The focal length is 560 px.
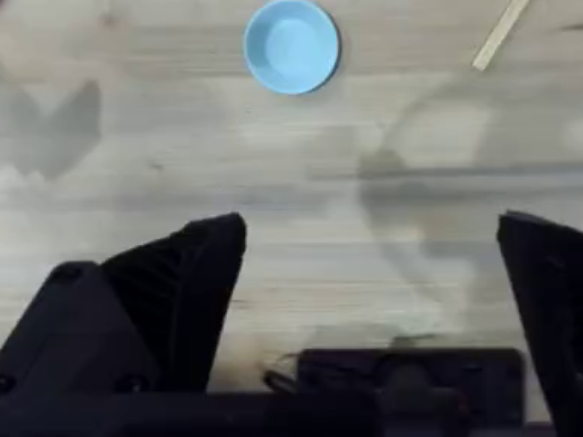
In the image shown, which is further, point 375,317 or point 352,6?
point 375,317

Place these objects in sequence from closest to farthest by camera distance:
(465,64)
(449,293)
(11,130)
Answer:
(465,64) → (449,293) → (11,130)

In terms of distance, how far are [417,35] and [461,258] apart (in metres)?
0.19

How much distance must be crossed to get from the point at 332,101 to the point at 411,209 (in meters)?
0.12

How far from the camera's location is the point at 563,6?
0.42 m

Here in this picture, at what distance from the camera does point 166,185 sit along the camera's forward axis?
20.16 inches

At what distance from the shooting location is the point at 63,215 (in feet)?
1.76

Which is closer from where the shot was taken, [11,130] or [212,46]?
[212,46]

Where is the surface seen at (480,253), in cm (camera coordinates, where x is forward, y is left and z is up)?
(46.6, -16.3, -3.1)

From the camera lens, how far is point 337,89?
0.47 meters

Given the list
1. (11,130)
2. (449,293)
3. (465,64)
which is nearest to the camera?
(465,64)

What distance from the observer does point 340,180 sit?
48.0 cm

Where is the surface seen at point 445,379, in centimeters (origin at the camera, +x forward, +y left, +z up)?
(47.6, -13.3, -14.0)

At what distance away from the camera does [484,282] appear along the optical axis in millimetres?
470

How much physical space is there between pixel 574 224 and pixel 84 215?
0.43 metres

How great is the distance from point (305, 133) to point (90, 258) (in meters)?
0.23

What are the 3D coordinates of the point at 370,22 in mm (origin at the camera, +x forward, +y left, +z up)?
(451, -66, 163)

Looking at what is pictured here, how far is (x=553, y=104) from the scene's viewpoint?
1.419ft

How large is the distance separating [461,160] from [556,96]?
3.67 inches

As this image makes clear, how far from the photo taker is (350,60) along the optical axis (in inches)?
18.10

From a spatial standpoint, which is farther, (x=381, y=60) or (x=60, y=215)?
(x=60, y=215)

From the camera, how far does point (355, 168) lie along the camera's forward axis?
47.5cm

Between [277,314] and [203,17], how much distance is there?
267mm
